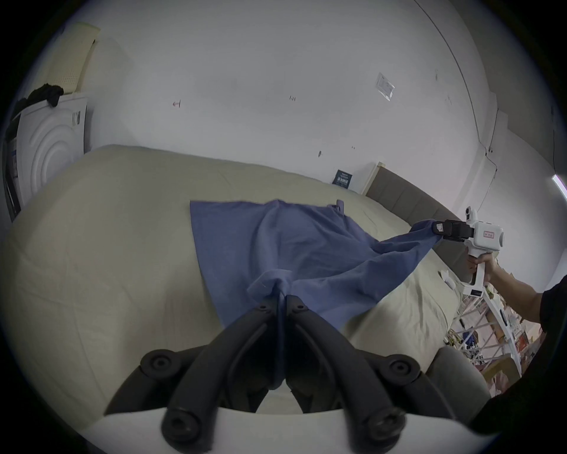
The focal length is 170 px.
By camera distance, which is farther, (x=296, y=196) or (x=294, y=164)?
(x=294, y=164)

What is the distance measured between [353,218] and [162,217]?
0.720 metres

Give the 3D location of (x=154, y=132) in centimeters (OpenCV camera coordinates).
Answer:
(-73.7, -54.4, 66.7)

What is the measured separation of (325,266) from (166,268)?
31.9 centimetres

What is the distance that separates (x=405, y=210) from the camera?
40.05 inches

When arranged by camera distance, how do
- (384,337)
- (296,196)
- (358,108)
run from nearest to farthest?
1. (384,337)
2. (296,196)
3. (358,108)

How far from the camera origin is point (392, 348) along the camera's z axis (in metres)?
0.233

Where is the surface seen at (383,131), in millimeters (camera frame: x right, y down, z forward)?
(869, -840, 1132)

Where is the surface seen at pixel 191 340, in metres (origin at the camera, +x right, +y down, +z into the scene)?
(-0.117, 0.144, 0.159)

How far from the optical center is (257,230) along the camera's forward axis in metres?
0.385

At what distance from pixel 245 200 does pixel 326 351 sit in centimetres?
48.7

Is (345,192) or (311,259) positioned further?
(345,192)

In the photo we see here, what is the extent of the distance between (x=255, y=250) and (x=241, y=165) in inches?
25.32

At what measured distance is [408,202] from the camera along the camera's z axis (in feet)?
3.286

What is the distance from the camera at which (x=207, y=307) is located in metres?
0.207

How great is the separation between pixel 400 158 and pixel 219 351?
1.976 metres

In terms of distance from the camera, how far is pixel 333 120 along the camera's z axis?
98.0cm

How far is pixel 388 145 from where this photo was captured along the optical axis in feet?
4.083

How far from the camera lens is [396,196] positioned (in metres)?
1.096

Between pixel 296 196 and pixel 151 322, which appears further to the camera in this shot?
pixel 296 196

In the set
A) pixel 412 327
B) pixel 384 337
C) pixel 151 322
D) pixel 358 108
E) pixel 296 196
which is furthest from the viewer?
pixel 358 108

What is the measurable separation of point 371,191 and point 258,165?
99.5cm

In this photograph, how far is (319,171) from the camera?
1.210 meters
